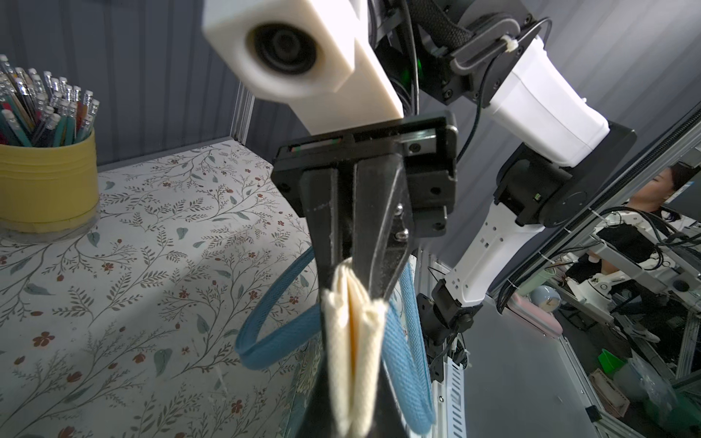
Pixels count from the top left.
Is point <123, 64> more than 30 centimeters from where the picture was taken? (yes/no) Yes
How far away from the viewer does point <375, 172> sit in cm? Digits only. 11.0
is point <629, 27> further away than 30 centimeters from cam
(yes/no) Yes
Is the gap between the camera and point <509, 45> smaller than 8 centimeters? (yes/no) No
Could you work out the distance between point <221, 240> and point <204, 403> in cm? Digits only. 27.2
